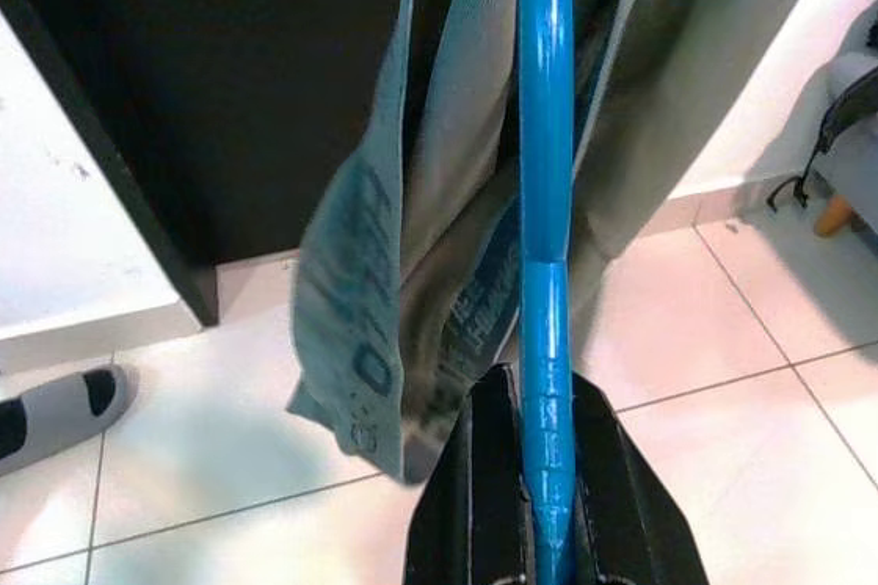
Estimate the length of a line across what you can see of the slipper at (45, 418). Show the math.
Actual size ≈ 10.2 cm
Edge pixels: (34, 389), (58, 452)
Size in the image = √((58 - 34)² + (452 - 389)²) = 67 px
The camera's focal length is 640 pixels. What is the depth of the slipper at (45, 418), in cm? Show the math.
Depth = focal length × actual size / size in the image = 640 × 10.2 / 67 = 97.4 cm
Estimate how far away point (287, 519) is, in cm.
87.1
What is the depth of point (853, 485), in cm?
89.9
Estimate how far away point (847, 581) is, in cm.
82.8
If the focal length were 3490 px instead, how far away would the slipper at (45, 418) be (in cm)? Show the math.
Depth = focal length × actual size / size in the image = 3490 × 10.2 / 67 = 531.3 cm
